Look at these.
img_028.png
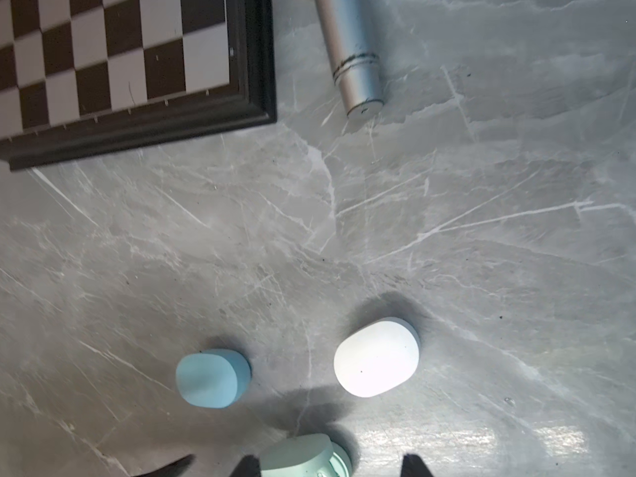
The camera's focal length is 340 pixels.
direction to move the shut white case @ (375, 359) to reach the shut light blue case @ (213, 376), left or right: left
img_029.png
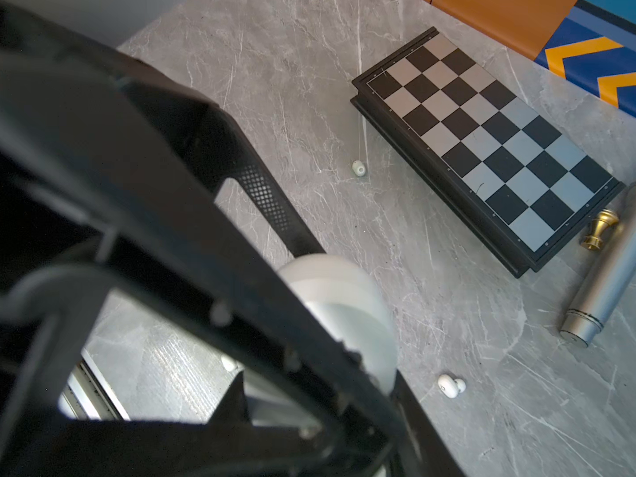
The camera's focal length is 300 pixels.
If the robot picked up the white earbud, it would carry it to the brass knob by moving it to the right in the frame.
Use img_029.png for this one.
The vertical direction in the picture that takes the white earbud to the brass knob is up.
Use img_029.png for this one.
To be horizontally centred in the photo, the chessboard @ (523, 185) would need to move left.
